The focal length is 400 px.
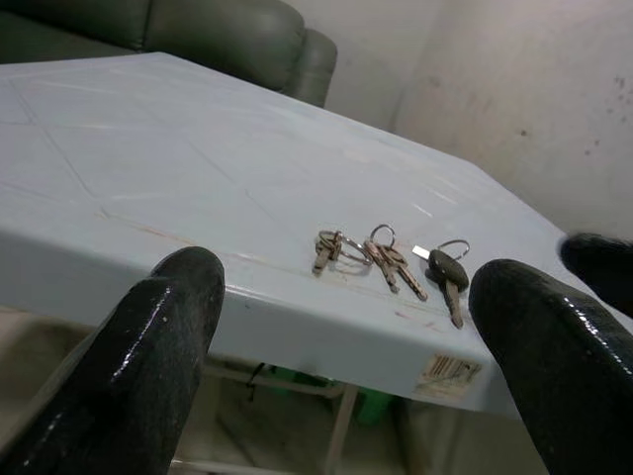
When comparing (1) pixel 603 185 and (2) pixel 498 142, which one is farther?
(2) pixel 498 142

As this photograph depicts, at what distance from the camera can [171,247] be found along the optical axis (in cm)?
21.0

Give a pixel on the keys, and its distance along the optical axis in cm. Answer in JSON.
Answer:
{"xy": [387, 263], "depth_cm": 28.6}

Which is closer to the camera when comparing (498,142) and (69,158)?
(69,158)

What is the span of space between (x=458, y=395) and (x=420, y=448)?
852 mm

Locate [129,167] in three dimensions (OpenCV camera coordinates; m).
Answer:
(-0.136, -0.048, 0.279)

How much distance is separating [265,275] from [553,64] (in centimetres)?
101.2

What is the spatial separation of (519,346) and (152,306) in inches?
2.83

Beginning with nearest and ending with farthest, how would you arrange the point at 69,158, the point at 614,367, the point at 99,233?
the point at 614,367
the point at 99,233
the point at 69,158

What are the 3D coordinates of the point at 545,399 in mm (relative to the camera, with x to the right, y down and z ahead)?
(41, 30, 73)

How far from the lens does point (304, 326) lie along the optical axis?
21.4 cm

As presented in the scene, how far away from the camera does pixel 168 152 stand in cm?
33.2

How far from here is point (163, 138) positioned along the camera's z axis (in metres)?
0.360

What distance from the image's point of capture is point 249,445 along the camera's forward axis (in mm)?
873

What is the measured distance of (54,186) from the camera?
0.725ft

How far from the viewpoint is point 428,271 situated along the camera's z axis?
0.304 metres

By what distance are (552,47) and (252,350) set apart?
3.534ft

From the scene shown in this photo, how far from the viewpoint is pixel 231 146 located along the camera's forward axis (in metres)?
0.410
